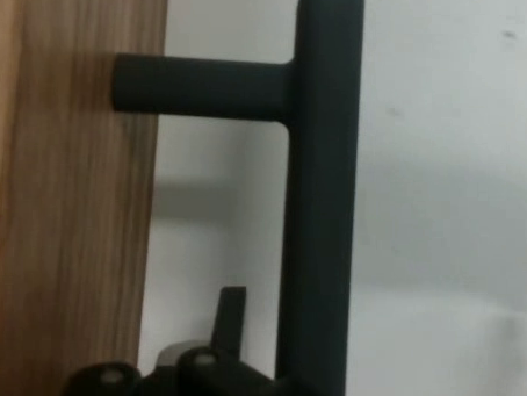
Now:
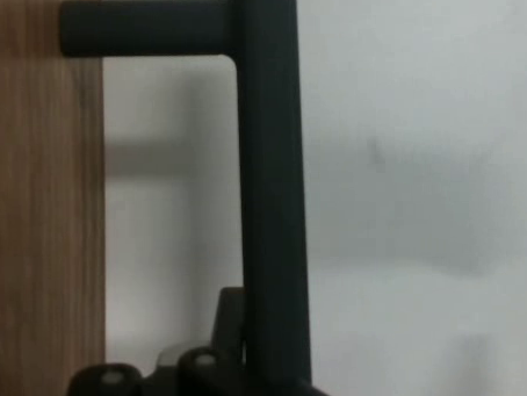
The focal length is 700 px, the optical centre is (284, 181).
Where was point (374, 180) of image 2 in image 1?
out of view
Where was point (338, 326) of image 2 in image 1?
out of view
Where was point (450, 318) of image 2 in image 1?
out of view
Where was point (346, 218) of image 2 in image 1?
out of view
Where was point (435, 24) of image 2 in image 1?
out of view
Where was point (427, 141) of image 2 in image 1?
out of view
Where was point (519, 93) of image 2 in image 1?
out of view
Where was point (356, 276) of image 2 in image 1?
out of view
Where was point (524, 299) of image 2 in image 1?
out of view
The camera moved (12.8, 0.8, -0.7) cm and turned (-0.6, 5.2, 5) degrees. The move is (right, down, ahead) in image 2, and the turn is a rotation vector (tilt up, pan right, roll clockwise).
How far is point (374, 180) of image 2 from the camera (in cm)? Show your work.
Match in image 1: out of view, so can't triangulate
Estimated depth ≈ 24.9 cm
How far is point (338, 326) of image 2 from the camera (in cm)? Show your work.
Match in image 1: out of view, so can't triangulate
Estimated depth ≈ 24.5 cm
